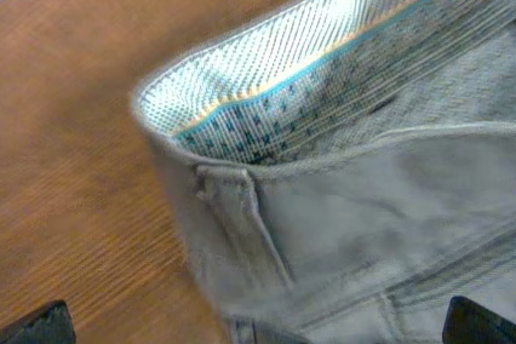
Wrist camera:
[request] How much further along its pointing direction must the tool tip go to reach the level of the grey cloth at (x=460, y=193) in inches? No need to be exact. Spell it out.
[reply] two inches
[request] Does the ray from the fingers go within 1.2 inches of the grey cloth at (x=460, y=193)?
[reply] no
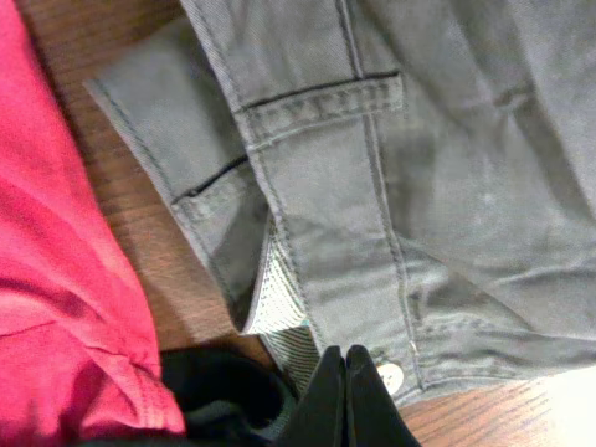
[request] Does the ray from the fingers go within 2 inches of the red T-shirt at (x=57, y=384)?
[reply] no
